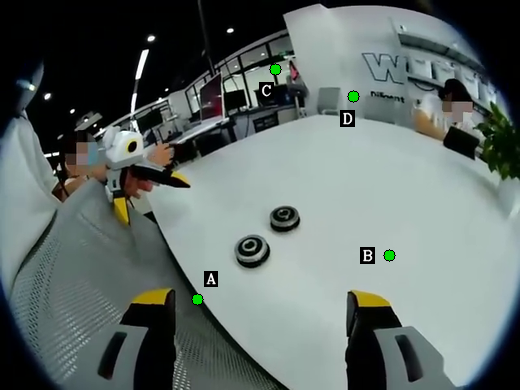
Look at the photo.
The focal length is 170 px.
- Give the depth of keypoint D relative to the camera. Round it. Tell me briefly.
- The estimated depth of keypoint D from the camera is 179 cm.
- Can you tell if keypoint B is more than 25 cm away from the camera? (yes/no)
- No.
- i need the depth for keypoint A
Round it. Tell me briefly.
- In this image, the depth of keypoint A is roughly 19 cm.
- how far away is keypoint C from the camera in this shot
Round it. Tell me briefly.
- In this image, the depth of keypoint C is roughly 285 cm.
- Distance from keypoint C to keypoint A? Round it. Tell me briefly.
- The distance from keypoint A to keypoint C is 413 cm.
